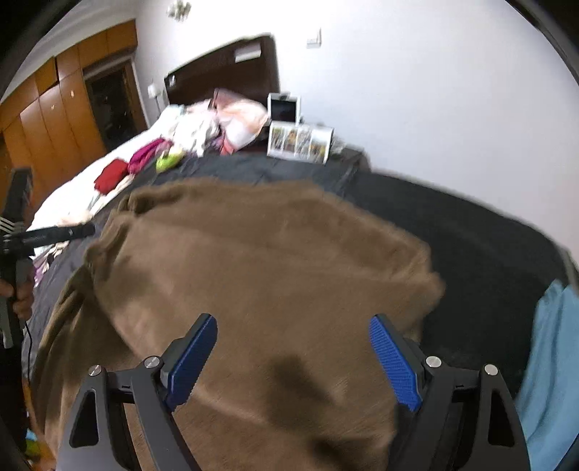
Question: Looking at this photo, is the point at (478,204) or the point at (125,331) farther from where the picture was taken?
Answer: the point at (478,204)

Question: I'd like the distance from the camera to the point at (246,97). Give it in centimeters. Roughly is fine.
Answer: approximately 110 centimeters

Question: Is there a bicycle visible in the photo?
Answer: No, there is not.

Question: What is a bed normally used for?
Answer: A bed is normally used for sleeping or resting.

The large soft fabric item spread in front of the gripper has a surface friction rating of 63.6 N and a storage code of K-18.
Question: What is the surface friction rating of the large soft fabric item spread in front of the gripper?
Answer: 63.6 N

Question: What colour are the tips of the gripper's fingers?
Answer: The tips of the gripper's fingers are blue.

